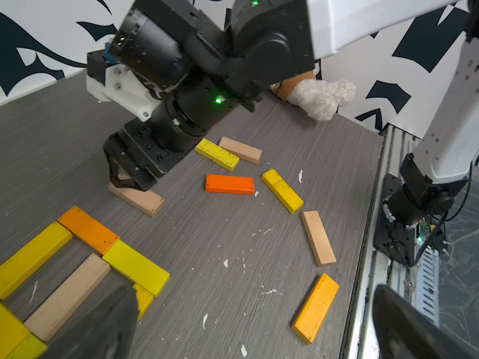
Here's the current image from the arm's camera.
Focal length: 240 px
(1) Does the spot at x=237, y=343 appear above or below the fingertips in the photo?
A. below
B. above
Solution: A
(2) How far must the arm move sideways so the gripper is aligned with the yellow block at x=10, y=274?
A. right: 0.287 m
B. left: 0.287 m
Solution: B
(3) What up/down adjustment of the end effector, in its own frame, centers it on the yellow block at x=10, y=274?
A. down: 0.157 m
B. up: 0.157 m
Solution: A
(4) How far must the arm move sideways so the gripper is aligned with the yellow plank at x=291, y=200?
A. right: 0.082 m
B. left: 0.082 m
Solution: A
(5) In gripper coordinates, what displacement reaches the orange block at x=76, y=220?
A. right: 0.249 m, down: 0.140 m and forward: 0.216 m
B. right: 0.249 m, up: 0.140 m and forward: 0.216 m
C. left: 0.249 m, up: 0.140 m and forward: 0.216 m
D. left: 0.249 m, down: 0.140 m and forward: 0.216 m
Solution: D
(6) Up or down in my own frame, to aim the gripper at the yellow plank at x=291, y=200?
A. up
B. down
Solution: B
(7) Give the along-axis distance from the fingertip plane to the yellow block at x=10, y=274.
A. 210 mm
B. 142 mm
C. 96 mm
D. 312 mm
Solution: B
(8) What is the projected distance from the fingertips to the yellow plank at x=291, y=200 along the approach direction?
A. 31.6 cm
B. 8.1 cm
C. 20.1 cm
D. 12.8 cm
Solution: A
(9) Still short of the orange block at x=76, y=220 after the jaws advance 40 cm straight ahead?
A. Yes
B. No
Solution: B
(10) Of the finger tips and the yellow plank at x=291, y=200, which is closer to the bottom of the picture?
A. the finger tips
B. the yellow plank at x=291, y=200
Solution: A
